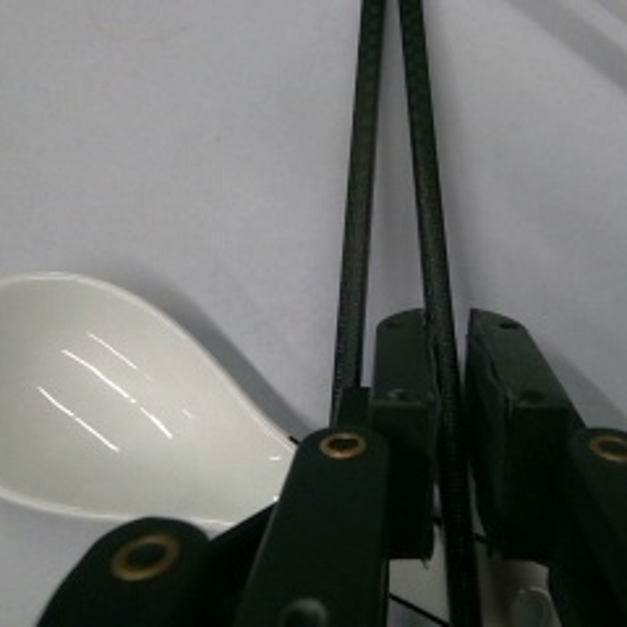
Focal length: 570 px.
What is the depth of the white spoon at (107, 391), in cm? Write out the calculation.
True size ~ 4.1 cm
Endpoints: (76, 515), (131, 297)
Size in pixels = sqrt((131 - 76)**2 + (515 - 297)**2) = 225 px
Distance from the camera = focal length * true size / size in pixels = 570 * 4.1 / 225 = 10.4 cm
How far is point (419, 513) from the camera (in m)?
0.07
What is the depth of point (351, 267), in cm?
11.3
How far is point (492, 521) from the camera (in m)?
0.08
